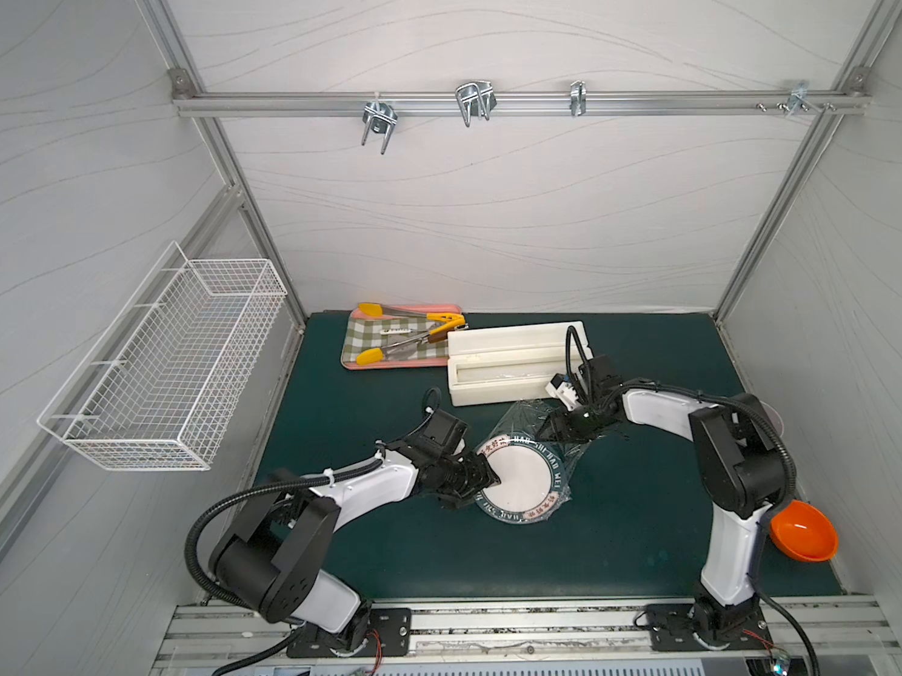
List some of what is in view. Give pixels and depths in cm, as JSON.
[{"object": "yellow handled tongs", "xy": [438, 326], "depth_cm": 116.7}, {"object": "white slotted vent strip", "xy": [699, 673], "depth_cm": 71.3}, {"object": "pink tray checkered cloth", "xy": [398, 338], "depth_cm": 117.3}, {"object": "white wire basket", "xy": [155, 391], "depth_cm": 68.0}]
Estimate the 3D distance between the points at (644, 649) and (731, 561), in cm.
26.6
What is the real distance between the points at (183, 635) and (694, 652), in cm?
85.2
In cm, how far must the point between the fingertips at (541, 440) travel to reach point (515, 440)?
5.7
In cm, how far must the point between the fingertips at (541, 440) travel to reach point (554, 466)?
6.1
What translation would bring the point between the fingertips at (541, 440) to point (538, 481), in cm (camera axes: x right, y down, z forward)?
-1.1, 7.4, -5.0
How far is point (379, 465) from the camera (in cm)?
58.0
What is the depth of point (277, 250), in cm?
108.4
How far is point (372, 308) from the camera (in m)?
1.230
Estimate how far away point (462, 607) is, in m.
0.775
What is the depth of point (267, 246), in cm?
105.4
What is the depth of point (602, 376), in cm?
82.7
